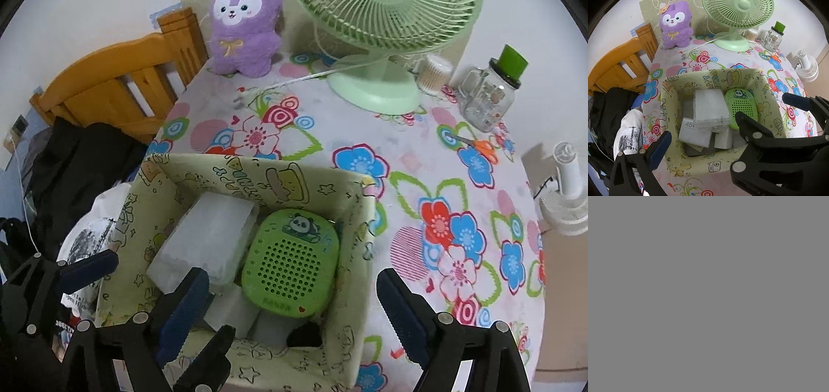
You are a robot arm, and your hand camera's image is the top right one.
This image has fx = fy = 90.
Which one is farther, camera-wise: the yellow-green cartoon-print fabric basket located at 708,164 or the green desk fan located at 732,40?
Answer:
The green desk fan
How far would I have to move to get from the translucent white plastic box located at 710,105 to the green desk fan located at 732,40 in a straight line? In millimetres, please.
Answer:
343 mm
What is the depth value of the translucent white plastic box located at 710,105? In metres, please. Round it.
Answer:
0.15 m
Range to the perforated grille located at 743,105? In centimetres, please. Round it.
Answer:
19 cm
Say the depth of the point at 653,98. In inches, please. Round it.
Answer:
9 in
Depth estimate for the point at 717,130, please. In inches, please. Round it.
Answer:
6 in
